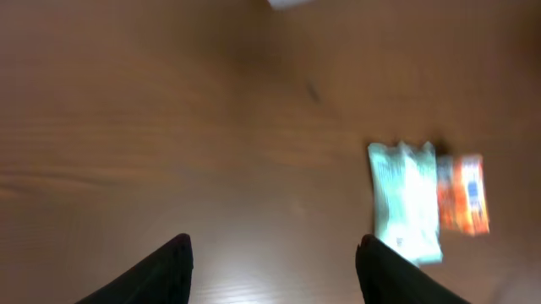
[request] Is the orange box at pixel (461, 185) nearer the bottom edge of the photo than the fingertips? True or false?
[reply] False.
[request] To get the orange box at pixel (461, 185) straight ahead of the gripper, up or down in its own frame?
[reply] Down.
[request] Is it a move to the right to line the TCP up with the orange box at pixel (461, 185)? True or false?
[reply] True.
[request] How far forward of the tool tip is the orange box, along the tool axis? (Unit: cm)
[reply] Roughly 18.4 cm.
